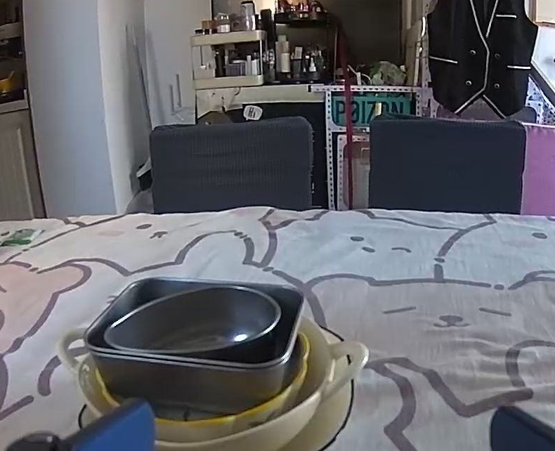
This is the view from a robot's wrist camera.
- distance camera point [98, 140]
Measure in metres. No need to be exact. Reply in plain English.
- The depth is 2.4 m.
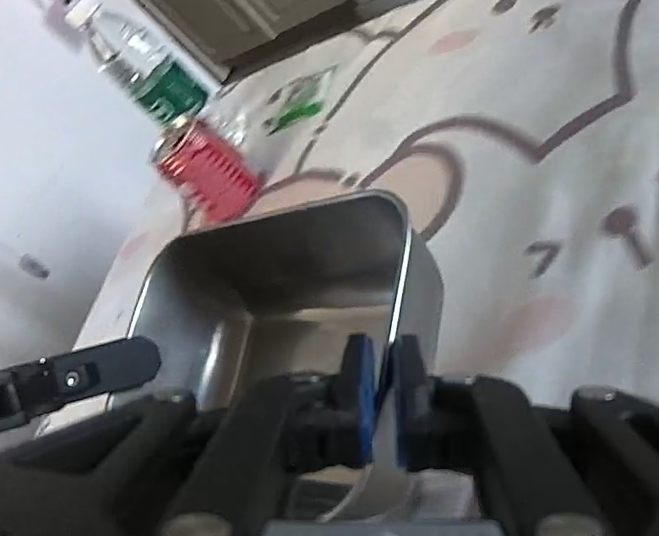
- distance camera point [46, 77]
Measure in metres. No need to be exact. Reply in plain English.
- The depth is 1.1 m.
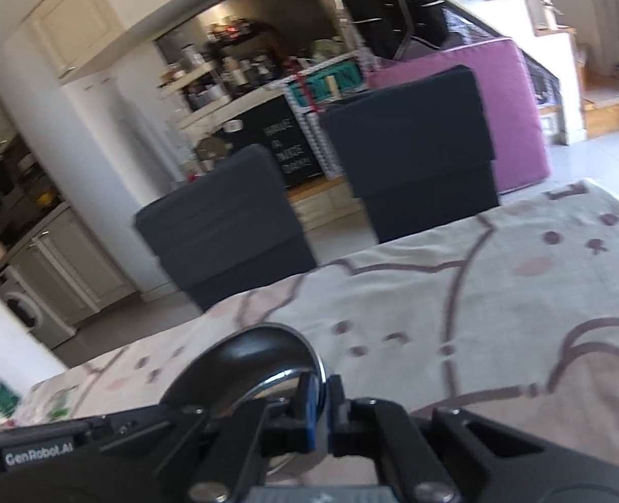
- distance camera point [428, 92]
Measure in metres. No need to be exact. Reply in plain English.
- The depth is 0.8 m.
